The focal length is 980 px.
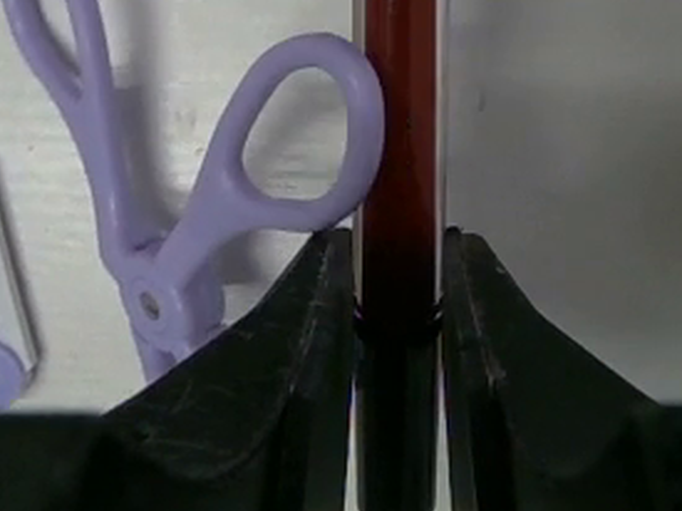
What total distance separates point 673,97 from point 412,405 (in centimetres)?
7.0

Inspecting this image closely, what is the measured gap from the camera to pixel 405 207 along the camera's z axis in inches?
5.36

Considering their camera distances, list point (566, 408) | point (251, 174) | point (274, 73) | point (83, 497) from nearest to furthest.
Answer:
point (83, 497)
point (566, 408)
point (274, 73)
point (251, 174)

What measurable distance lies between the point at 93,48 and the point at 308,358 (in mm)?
96

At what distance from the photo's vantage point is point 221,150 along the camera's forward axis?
16.0 cm

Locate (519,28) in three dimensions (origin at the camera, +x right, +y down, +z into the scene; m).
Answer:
(0.031, -0.039, 0.164)

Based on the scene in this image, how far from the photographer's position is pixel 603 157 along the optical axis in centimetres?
17.1

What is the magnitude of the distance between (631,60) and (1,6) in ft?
0.367

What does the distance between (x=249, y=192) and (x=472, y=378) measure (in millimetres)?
79

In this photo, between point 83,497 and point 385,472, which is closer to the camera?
point 83,497

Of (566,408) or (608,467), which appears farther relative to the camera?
(566,408)

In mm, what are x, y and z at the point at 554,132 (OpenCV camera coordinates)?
(38, -22, 171)

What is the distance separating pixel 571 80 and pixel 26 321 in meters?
0.114

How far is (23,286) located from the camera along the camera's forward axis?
0.195 m

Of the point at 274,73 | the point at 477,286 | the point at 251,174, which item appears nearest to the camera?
the point at 477,286

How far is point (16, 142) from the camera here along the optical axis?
18.3 cm

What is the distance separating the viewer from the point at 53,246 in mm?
190

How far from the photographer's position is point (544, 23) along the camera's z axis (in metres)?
0.163

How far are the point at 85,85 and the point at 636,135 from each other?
98 mm

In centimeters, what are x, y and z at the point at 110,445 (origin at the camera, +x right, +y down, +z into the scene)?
(-0.9, 0.8, 4.2)

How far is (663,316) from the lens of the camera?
0.181 meters

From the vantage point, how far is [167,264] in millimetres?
175

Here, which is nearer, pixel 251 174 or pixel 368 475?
pixel 368 475
